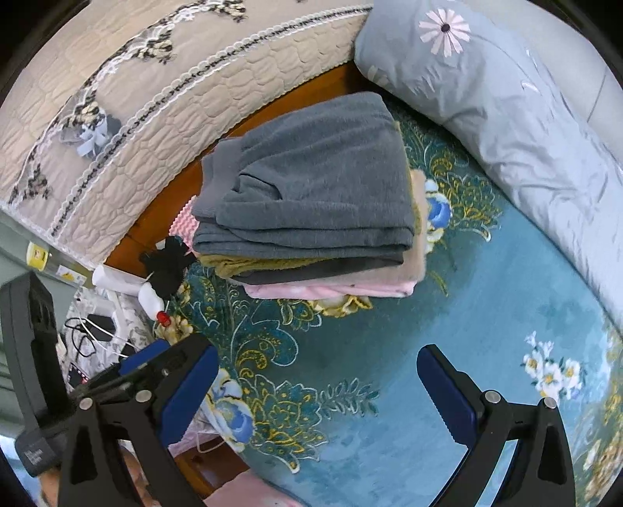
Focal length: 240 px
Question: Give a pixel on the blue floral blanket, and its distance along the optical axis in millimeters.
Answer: x=351, y=351, 369 millimetres

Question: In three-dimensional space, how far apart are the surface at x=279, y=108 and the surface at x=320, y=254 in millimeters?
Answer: Approx. 445 millimetres

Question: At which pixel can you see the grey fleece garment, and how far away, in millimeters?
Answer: x=315, y=176, 219 millimetres

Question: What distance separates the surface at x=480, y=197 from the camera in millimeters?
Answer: Approx. 410 millimetres

